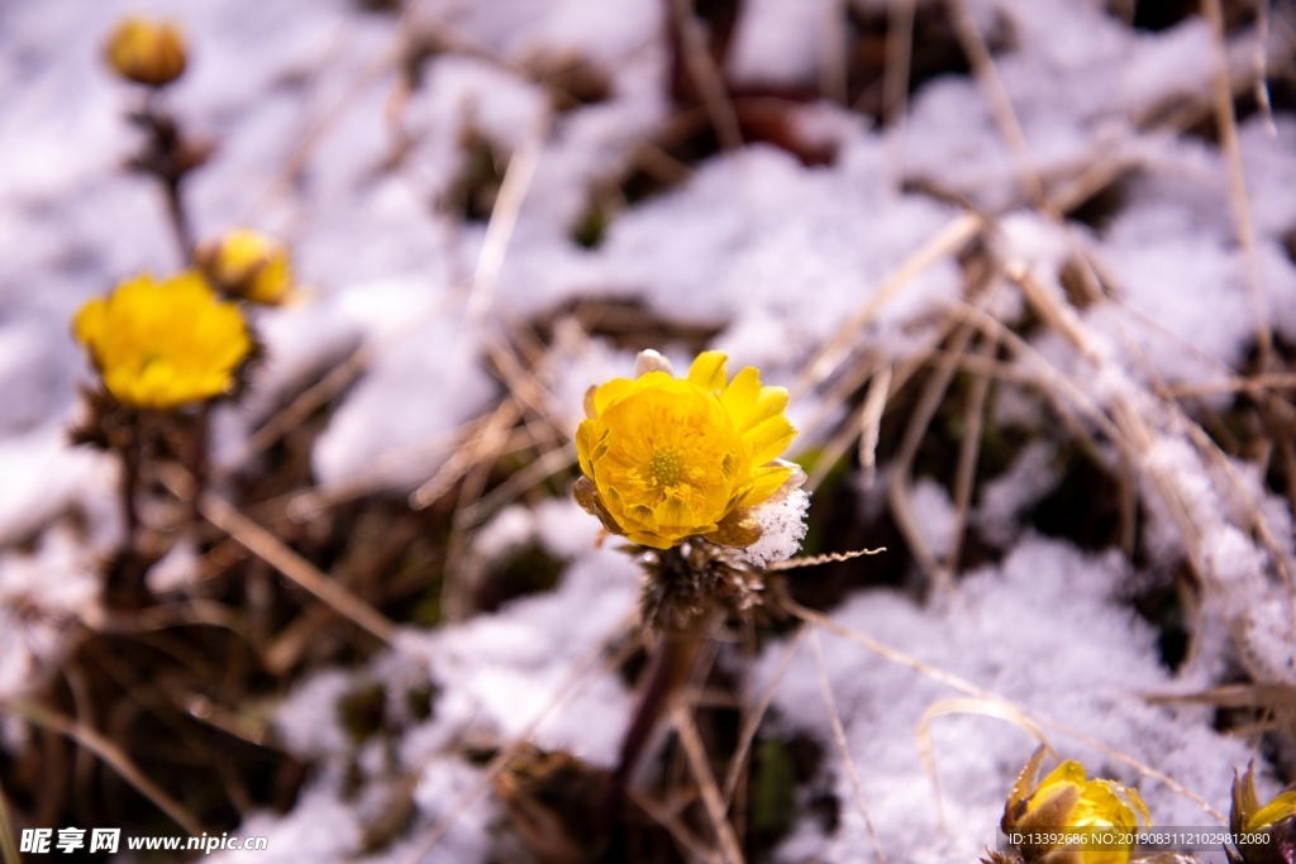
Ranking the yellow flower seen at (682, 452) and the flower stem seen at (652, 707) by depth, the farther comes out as the flower stem.
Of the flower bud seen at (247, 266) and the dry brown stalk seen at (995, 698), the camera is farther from the flower bud.
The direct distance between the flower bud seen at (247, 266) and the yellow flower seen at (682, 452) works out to 5 inches.
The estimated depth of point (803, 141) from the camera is 10 inches.
